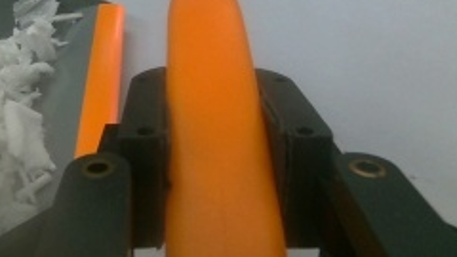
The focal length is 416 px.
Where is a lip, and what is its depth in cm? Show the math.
Position in the image: (103, 79)
Edge pixels: (85, 79), (121, 84)
Span in the image = sqrt((121 - 85)^2 + (84 - 79)^2) = 36 px
Actual span: about 2.0 cm
Depth = focal length * actual span / span in the image = 416 * 2.0 / 36 = 23.1 cm
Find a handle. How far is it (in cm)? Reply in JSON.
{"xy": [217, 86], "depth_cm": 9.6}
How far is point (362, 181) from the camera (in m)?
0.066
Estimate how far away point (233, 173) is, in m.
0.081
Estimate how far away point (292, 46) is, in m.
0.251
